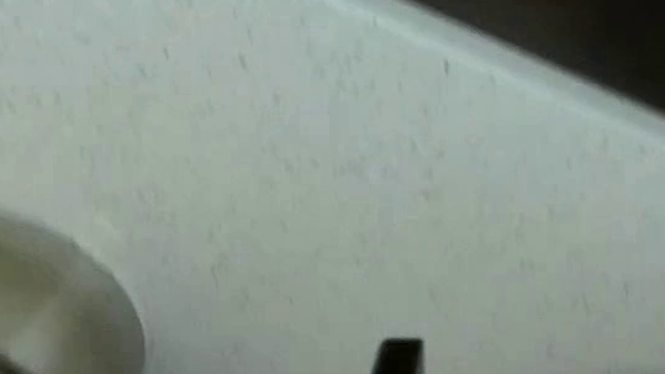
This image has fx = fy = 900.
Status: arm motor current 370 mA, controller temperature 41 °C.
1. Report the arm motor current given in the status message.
The arm motor current is 370 mA.
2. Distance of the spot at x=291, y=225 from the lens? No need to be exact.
48 cm
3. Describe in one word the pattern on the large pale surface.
Speckled
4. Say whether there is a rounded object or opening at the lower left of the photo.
Yes, there is a rounded shape at the lower left.
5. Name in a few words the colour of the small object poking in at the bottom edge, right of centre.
Black or very dark
